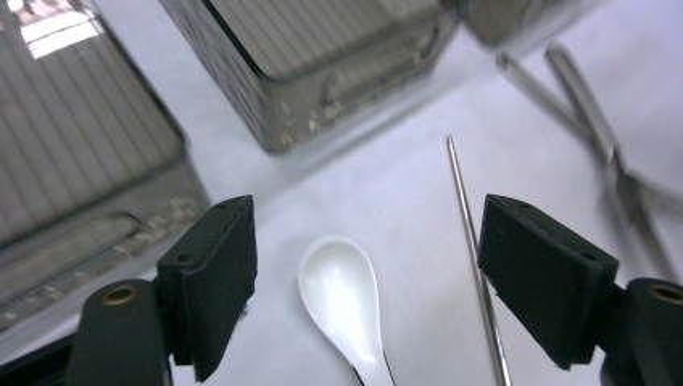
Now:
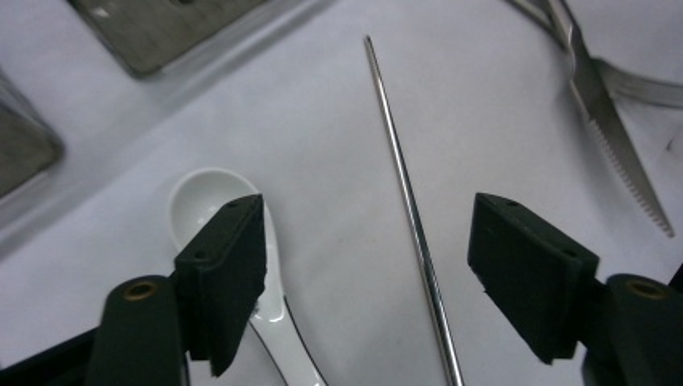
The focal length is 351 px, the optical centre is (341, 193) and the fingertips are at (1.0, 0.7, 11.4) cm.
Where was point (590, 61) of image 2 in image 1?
[625, 177]
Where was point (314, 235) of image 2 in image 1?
[403, 299]
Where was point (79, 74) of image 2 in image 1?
[226, 145]
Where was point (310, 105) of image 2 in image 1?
[403, 189]
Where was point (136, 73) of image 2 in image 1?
[268, 149]
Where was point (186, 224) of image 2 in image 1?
[314, 287]
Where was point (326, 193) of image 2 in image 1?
[414, 265]
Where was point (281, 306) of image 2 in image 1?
[381, 357]
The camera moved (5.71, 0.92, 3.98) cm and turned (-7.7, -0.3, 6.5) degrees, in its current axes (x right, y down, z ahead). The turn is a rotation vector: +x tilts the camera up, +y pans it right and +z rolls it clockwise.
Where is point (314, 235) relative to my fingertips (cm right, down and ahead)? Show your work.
In image 1: (403, 299)
Lens distortion: small
Corrected for the turn = (403, 299) rotated by (7.7, 0.3, -6.5) degrees = (412, 242)
Parallax in x = 412 - 314 = 98 px
Pixels from centre = 412 - 341 = 71 px
Depth = (focal length * move right - pixels from centre * move ahead) / parallax = (351 * 5.71 - 71 * 3.98) / 98 = (2004.21 - 282.58) / 98 = 1721.63 / 98 = 17.6 cm
Right of the camera = (x - centre x) * depth / focal length = (314 - 341) * 17.6 / 351 = -1.4 cm
Down from the camera = (y - centre y) * depth / focal length = (235 - 193) * 17.6 / 351 = 2.1 cm
Offset = (right, down, depth) - fingertips = (-1.4, 2.1, 17.6) - (1.0, 0.7, 11.4) = (-2.4, 1.4, 6.2) cm
Between the fingers? no
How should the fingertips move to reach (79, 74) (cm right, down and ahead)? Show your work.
In image 1: (226, 145)
Lens distortion: small
Corrected for the turn = (226, 145) rotated by (7.7, 0.3, -6.5) degrees = (218, 110)
Parallax in x = 218 - 79 = 139 px
Pixels from centre = 218 - 341 = -123 px
Depth = (focal length * move right - pixels from centre * move ahead) / parallax = (351 * 5.71 - (-123) * 3.98) / 139 = (2004.21 - (-489.54)) / 139 = 2493.75 / 139 = 17.9 cm
Right of the camera = (x - centre x) * depth / focal length = (79 - 341) * 17.9 / 351 = -13.4 cm
Down from the camera = (y - centre y) * depth / focal length = (74 - 193) * 17.9 / 351 = -6.1 cm
Offset = (right, down, depth) - fingertips = (-13.4, -6.1, 17.9) - (1.0, 0.7, 11.4) = (-14.4, -6.8, 6.5) cm
Between the fingers? no
